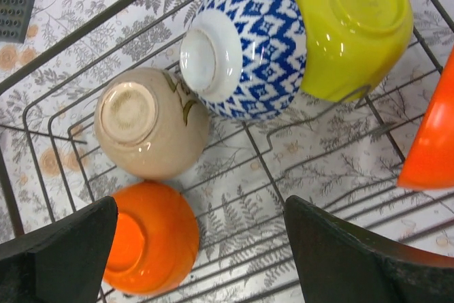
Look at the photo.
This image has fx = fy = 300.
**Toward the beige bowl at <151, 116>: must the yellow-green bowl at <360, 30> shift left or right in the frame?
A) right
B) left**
B

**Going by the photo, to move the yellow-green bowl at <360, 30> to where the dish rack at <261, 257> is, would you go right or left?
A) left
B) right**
A

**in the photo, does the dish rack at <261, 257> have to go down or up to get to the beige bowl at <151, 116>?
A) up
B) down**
A

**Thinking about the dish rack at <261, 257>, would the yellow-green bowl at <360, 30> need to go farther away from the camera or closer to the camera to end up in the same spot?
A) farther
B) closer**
A

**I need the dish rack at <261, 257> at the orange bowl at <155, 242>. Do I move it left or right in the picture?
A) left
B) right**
A

